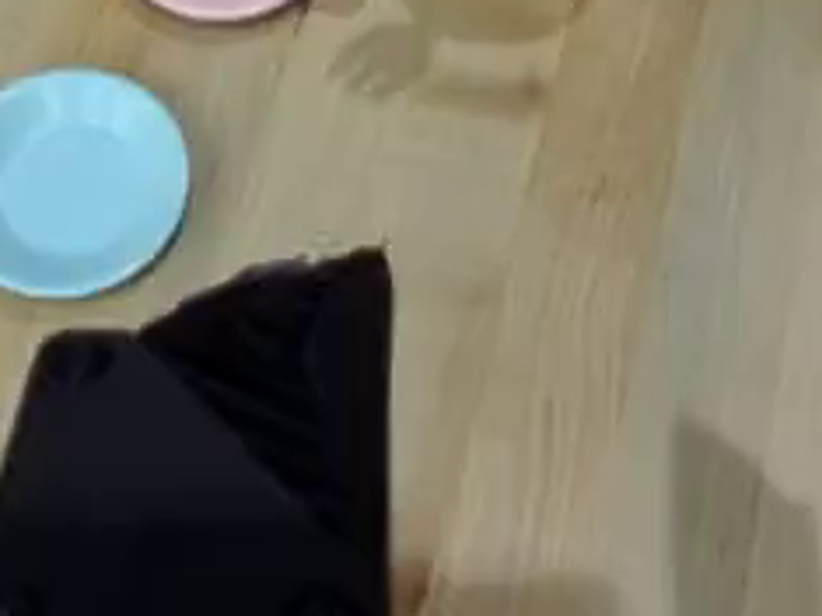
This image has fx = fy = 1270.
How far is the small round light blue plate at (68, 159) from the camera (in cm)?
43.1
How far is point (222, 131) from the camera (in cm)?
42.8
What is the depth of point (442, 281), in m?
0.41
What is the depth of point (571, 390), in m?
0.40
